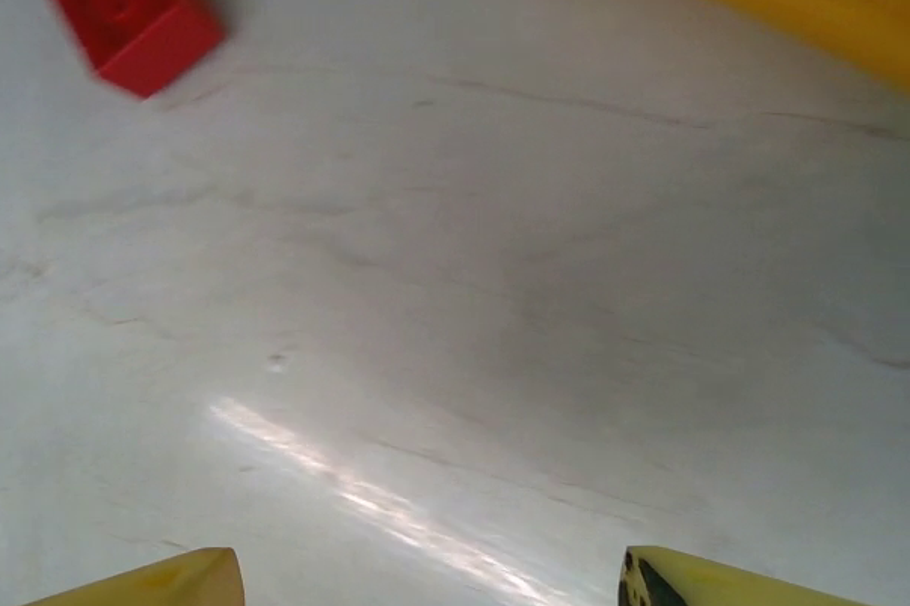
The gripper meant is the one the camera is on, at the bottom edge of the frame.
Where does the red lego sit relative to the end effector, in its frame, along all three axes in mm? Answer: Left 72 millimeters, then up 79 millimeters, then forward 100 millimeters.
